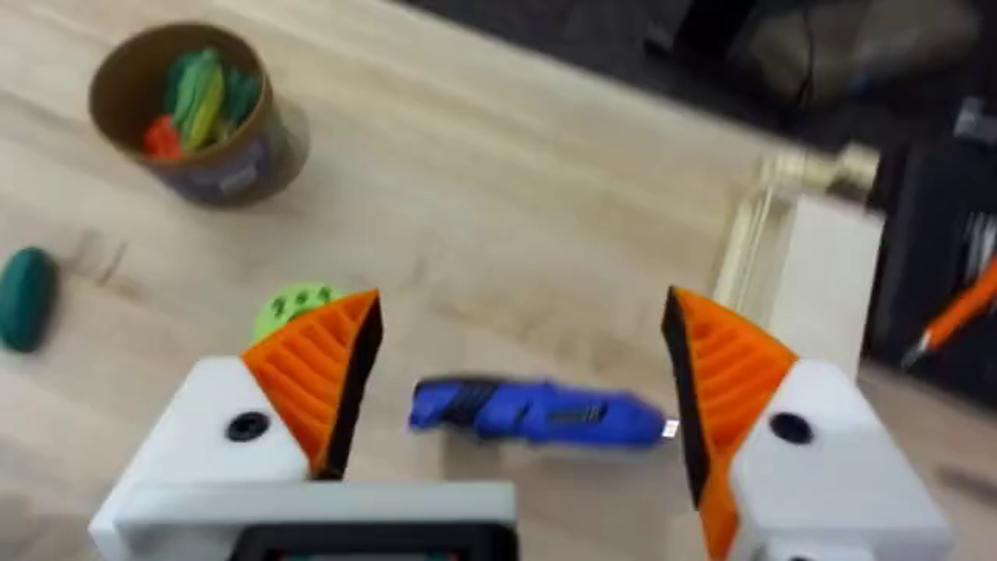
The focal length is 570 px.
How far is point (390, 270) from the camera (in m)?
0.523
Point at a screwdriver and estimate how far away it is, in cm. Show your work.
Position in the image: (536, 413)
Endpoints: (541, 443), (545, 381)
Span in pixels = sqrt((545 - 541)^2 + (443 - 381)^2) = 62 px
Real span ≈ 4.9 cm
Distance from the camera = focal length * real span / span in pixels = 570 * 4.9 / 62 = 45.0 cm
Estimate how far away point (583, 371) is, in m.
0.500
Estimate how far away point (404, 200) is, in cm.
54.9
